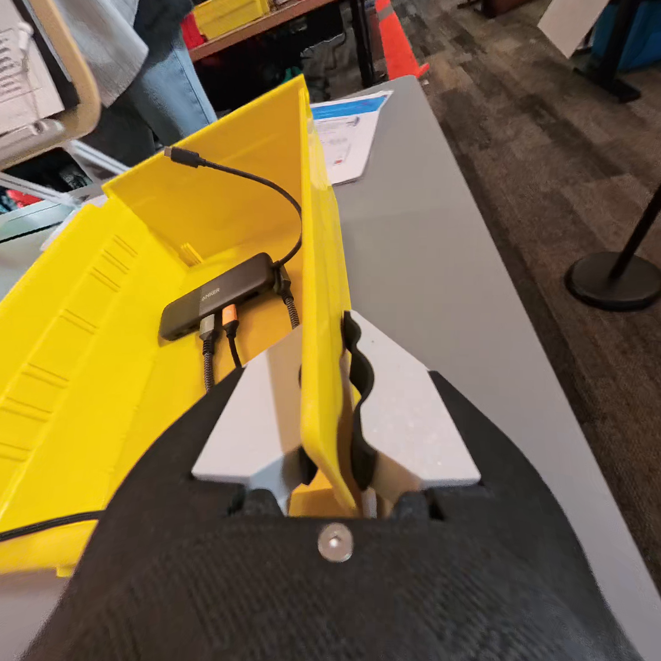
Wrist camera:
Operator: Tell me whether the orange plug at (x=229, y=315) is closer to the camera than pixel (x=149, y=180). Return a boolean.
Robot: True
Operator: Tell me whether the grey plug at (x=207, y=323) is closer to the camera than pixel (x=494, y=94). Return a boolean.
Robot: True
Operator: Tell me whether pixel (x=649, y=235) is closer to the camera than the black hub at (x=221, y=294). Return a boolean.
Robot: False
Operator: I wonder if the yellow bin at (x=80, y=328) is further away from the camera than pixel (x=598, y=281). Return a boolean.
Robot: False
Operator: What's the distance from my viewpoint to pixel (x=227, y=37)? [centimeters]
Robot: 130.1
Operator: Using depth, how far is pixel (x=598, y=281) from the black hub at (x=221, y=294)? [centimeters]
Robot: 116.0
